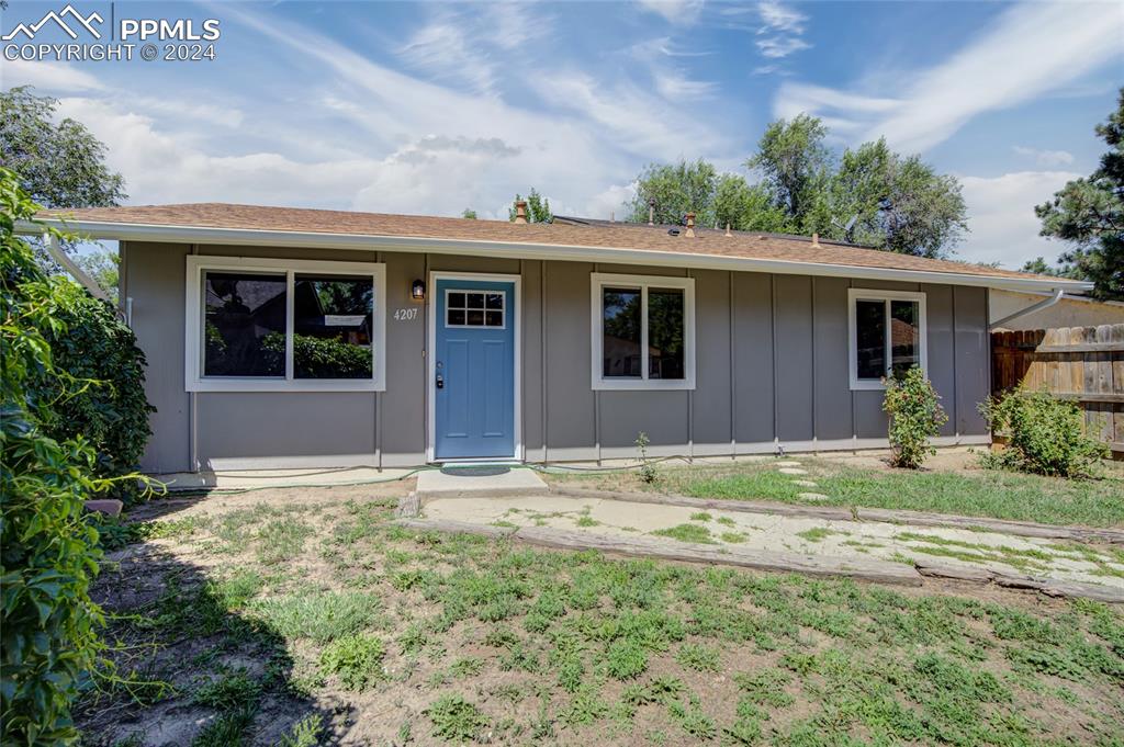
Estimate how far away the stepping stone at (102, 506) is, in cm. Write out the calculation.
Edge pixels: (85, 506), (122, 508)
Real span ≈ 28.4 cm
Span in the image = √((122 - 85)² + (508 - 506)²) = 37 px
Focal length ≈ 540 px
Distance from the camera = focal length × real span / span in the image = 540 × 28.4 / 37 = 414.5 cm
